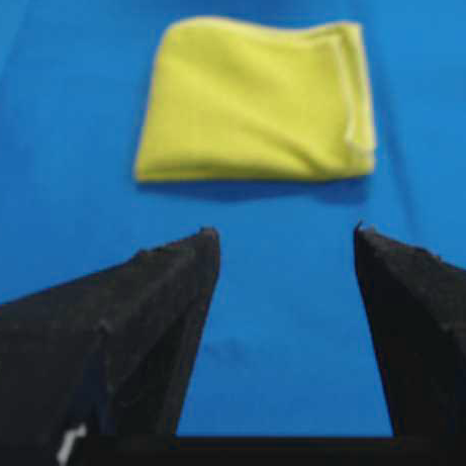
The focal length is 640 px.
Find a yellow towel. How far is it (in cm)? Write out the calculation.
Position in the image: (254, 101)
Endpoints: (149, 99), (370, 98)
Size in the image = sqrt((370 - 149)**2 + (99 - 98)**2) = 221 px
True size ~ 14.8 cm
Depth = focal length * true size / size in the image = 640 * 14.8 / 221 = 42.9 cm
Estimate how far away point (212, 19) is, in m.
0.462
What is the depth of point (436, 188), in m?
0.406
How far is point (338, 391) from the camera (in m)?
0.333
